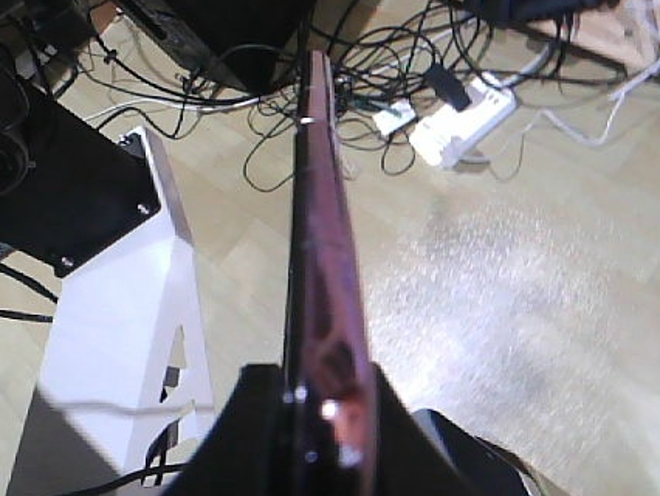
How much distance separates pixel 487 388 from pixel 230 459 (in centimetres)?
112.0

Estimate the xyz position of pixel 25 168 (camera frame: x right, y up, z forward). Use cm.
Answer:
(-20.0, 5.2, 50.3)

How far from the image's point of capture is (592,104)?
130.4 cm

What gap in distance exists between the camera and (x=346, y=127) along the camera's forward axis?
1543 millimetres

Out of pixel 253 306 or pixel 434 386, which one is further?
pixel 253 306

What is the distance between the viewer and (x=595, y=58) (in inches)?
52.79

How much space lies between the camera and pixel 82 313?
0.628 metres

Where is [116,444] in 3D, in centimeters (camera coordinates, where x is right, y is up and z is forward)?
(-15.2, -14.0, 55.3)

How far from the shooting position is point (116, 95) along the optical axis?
1.823 metres

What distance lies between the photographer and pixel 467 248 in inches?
50.33

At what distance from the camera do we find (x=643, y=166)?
1222 mm

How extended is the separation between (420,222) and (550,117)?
0.934 ft

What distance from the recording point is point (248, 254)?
57.24 inches

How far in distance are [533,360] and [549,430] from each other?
104 mm

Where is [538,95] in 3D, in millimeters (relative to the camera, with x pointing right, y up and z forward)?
(365, 267, 1355)

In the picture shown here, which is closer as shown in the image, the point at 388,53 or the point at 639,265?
the point at 639,265

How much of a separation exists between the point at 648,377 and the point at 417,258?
39.9 cm

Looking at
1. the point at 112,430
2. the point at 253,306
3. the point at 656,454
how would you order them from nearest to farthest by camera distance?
the point at 112,430, the point at 656,454, the point at 253,306

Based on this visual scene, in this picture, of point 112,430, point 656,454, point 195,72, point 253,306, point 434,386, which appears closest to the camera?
point 112,430

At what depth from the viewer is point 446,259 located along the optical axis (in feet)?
4.217

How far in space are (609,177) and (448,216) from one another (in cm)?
26.1

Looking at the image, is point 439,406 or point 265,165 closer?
point 439,406

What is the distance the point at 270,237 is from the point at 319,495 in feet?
4.501
